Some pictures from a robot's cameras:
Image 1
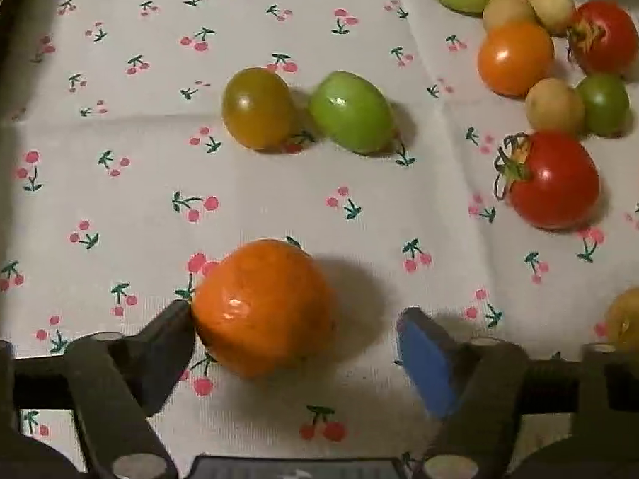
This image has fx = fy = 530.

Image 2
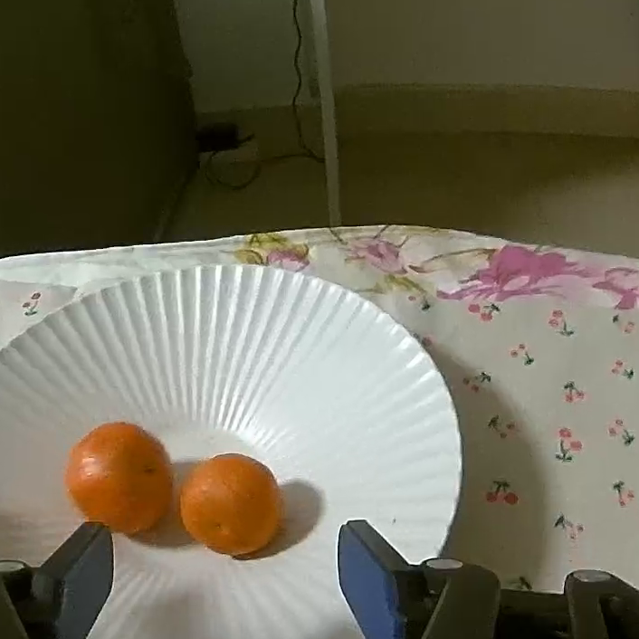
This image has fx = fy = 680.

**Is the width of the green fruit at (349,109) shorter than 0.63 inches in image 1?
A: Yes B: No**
B

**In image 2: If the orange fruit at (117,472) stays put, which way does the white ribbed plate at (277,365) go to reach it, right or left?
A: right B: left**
B

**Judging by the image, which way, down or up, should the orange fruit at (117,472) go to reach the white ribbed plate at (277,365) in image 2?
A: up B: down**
A

